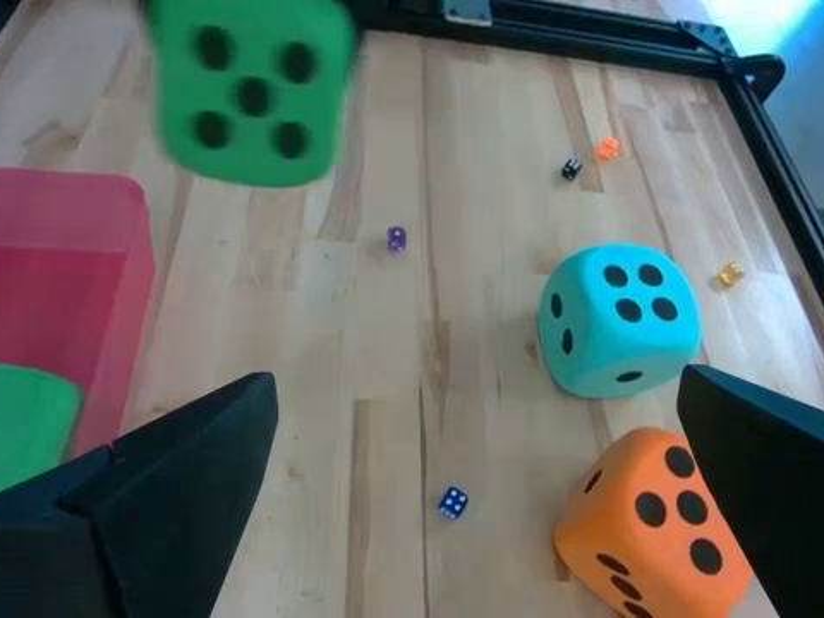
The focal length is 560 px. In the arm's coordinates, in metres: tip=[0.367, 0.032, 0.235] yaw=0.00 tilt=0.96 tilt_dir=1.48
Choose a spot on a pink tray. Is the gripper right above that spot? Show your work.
Pink tray: at (23, 266)
Where the gripper would land: (400, 587)
Offset right in the image ~ -0.259 m
Offset up in the image ~ 0.181 m
Image right, in the arm's axes = (cos(yaw), sin(yaw)) = (cos(0.00), sin(0.00)) = (1.000, 0.000)
Image up, in the arm's axes = (-sin(yaw), cos(yaw)) = (0.000, 1.000)
Move = offset right * image right + offset up * image up = -0.259 * (1.000, 0.000) + 0.181 * (0.000, 1.000) = (-0.259, 0.181) m
New position = tip + move = (0.367, 0.032) + (-0.259, 0.181) = (0.108, 0.213) m
Distance to move = sqrt((-0.259)**2 + 0.181**2) = 0.316 m
Lined up (within 0.02 m)? 0.316 >= 0.02, so no
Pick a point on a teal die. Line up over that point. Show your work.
Teal die: at (618, 320)
Where the gripper would land: (400, 587)
Offset right in the image ~ 0.120 m
Offset up in the image ~ 0.138 m
Image right, in the arm's axes = (cos(yaw), sin(yaw)) = (cos(0.00), sin(0.00)) = (1.000, 0.000)
Image up, in the arm's axes = (-sin(yaw), cos(yaw)) = (0.000, 1.000)
Move = offset right * image right + offset up * image up = 0.120 * (1.000, 0.000) + 0.138 * (0.000, 1.000) = (0.120, 0.138) m
New position = tip + move = (0.367, 0.032) + (0.120, 0.138) = (0.487, 0.170) m
Distance to move = sqrt(0.120**2 + 0.138**2) = 0.183 m
Lined up before the move (within 0.02 m)? 0.183 >= 0.02, so no
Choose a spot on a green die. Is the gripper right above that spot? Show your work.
Green die: at (256, 54)
Where the gripper would land: (400, 587)
Offset right in the image ~ -0.081 m
Offset up in the image ~ 0.168 m
Image right, in the arm's axes = (cos(yaw), sin(yaw)) = (cos(0.00), sin(0.00)) = (1.000, 0.000)
Image up, in the arm's axes = (-sin(yaw), cos(yaw)) = (0.000, 1.000)
Move = offset right * image right + offset up * image up = -0.081 * (1.000, 0.000) + 0.168 * (0.000, 1.000) = (-0.081, 0.168) m
New position = tip + move = (0.367, 0.032) + (-0.081, 0.168) = (0.286, 0.200) m
Distance to move = sqrt((-0.081)**2 + 0.168**2) = 0.187 m
Lined up (within 0.02 m)? 0.187 >= 0.02, so no
